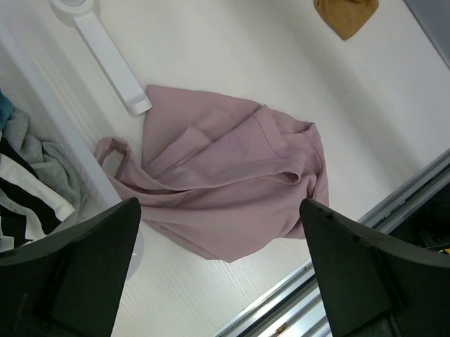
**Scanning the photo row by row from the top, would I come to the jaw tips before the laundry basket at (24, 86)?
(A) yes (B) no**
B

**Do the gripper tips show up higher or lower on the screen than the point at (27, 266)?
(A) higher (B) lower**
A

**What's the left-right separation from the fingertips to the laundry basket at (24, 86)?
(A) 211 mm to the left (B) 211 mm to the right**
A

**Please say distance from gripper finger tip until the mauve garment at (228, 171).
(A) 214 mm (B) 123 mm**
A

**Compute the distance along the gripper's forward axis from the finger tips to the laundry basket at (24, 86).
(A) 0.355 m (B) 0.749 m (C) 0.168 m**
C

